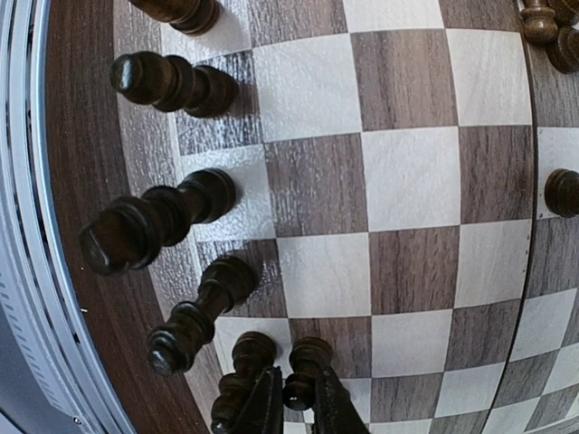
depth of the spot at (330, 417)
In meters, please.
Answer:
0.064
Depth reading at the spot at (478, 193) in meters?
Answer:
0.084
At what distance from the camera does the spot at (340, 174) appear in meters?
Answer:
0.090
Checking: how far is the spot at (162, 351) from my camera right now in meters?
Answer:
0.061
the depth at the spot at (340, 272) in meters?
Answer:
0.098
